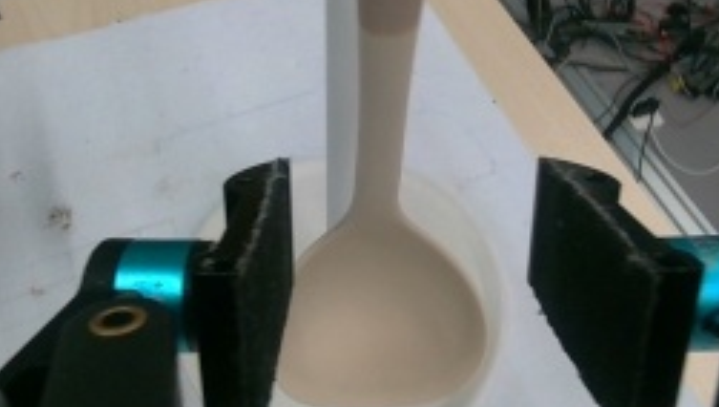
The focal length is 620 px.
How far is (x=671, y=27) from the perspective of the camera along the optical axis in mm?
1489

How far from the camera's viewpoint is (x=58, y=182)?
442mm

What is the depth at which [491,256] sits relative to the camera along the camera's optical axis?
41.0 cm

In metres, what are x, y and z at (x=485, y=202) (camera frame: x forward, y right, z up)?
(0.447, 0.090, 0.001)

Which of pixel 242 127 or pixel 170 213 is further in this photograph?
pixel 242 127

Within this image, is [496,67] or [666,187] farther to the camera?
[666,187]

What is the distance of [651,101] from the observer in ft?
4.43

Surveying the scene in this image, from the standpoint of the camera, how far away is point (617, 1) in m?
1.50

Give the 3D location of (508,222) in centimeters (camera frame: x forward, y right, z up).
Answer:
(44.0, 10.4, -1.3)

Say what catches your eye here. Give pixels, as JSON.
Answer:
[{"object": "spoon bowl", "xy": [388, 305]}]

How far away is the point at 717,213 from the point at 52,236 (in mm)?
1240

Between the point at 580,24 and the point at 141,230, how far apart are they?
131.2cm

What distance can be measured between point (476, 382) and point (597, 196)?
29.5 cm

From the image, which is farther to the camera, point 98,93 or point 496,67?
point 496,67

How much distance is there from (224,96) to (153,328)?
0.45 metres

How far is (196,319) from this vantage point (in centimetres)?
7.4

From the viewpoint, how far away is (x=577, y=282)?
91 mm

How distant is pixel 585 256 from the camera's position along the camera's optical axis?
0.289 ft
